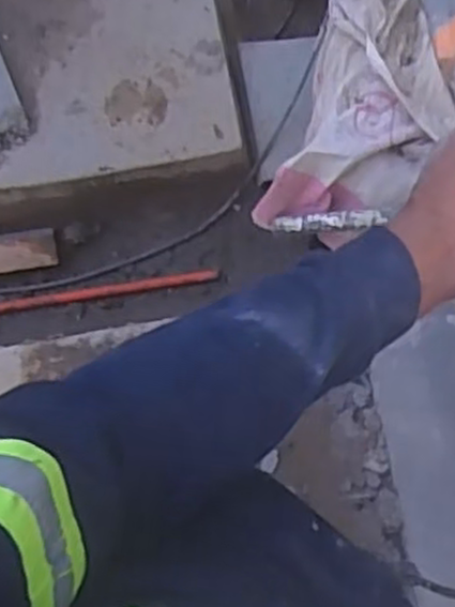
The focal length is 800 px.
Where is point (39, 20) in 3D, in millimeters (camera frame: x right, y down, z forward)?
(-346, -520, 1461)

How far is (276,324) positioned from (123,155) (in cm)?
113.3

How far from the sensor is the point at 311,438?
142.2cm

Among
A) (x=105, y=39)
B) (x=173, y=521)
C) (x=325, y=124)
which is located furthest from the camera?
(x=105, y=39)

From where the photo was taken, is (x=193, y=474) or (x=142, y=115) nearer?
(x=193, y=474)

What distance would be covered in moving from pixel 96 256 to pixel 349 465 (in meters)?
0.655

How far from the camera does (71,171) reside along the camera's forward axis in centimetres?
147.7

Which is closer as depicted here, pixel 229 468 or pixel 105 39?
pixel 229 468

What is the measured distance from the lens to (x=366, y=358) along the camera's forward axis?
1.431 ft

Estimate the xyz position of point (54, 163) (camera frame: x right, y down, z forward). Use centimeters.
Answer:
(-31.9, -25.8, 146.8)

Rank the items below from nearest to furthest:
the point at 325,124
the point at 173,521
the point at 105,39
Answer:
1. the point at 173,521
2. the point at 325,124
3. the point at 105,39

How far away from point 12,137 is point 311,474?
2.649 feet

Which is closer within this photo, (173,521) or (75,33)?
(173,521)

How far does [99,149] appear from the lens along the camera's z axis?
1.480m

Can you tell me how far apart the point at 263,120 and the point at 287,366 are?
4.114 ft

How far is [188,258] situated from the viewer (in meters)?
1.634

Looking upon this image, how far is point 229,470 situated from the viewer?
0.402 metres

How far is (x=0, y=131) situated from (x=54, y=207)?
0.573ft

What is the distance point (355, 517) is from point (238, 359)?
3.522 feet

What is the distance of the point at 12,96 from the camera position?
1.444 metres

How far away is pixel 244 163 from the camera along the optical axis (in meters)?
1.591

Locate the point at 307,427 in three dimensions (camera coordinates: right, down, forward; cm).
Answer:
(14.2, 22.0, 142.3)

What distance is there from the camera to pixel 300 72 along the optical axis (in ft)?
5.194
